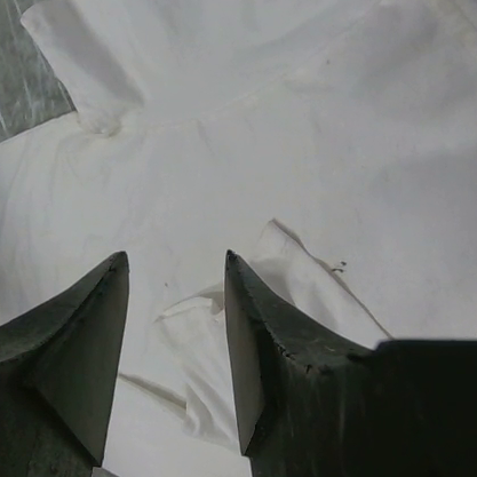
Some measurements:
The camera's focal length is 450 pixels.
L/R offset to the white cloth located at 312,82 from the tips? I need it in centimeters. right 6.3
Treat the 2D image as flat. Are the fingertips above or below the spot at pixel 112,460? above
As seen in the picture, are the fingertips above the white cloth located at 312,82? no
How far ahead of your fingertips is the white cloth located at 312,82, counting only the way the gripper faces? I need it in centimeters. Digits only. 10.4
